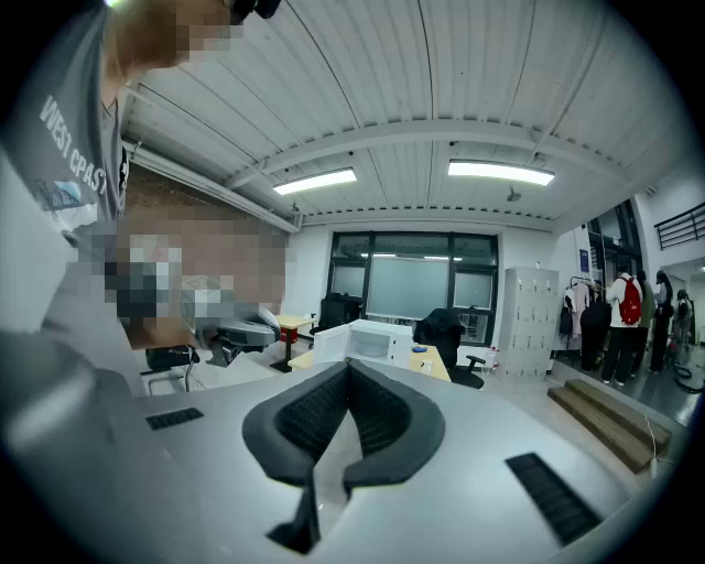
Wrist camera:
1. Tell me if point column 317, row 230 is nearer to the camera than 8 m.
Yes.
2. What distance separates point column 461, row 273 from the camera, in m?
2.986 m.
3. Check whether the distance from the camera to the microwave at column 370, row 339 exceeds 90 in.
No.
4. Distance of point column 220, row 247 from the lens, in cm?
248.8 cm.
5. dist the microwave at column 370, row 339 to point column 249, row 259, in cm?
303.9 cm.
